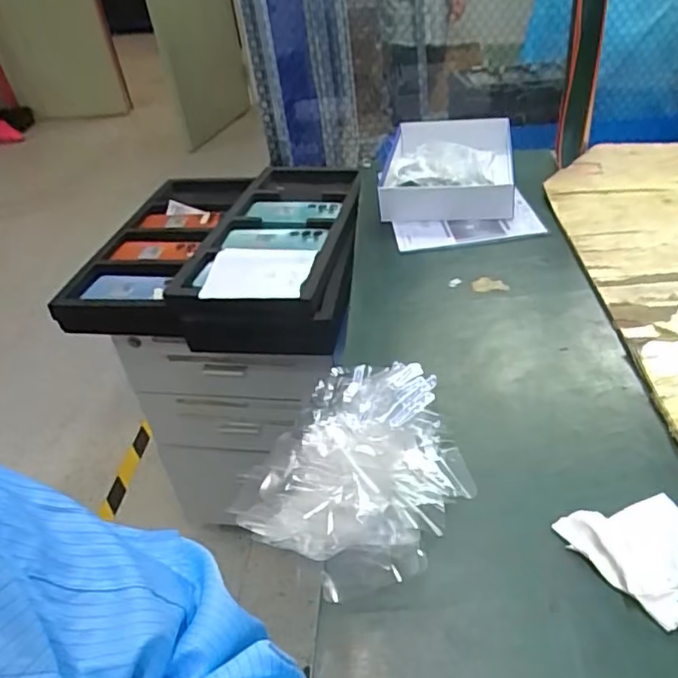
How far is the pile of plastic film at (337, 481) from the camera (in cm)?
49.0
